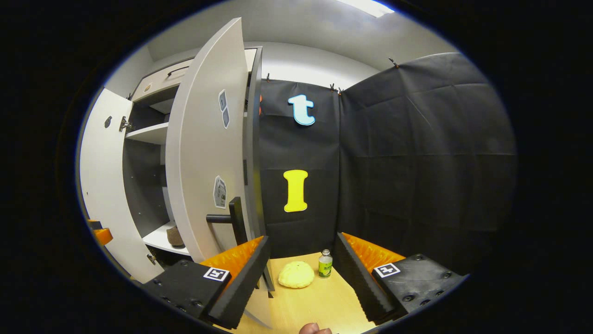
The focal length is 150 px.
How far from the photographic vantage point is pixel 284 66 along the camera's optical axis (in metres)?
1.031

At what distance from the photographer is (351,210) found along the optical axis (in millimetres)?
993

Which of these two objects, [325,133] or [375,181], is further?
[325,133]

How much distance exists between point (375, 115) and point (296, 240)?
3.753 feet

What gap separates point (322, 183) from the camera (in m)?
1.089

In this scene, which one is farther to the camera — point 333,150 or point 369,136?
point 333,150

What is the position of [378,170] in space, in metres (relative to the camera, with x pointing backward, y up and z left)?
(-0.790, 0.004, -0.486)

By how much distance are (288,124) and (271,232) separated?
87.2 cm

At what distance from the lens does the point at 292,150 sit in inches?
39.94

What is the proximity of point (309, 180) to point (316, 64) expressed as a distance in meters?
1.306

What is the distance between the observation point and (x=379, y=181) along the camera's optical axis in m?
0.780

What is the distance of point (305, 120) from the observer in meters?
1.023

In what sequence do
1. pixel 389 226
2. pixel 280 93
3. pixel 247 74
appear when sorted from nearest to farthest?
pixel 247 74
pixel 389 226
pixel 280 93

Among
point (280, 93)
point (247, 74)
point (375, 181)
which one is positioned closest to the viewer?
point (247, 74)

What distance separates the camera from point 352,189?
1002mm

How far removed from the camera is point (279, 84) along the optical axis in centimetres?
98.2

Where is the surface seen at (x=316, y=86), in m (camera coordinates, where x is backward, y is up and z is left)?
(-1.089, 0.827, -0.165)

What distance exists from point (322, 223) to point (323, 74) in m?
1.530

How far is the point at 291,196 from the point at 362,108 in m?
0.871

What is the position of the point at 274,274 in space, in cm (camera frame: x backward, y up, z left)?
(-58.9, -61.8, 11.7)

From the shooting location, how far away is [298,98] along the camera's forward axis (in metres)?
1.010

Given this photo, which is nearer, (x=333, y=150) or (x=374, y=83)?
(x=374, y=83)

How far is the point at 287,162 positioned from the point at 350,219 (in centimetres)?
66.0
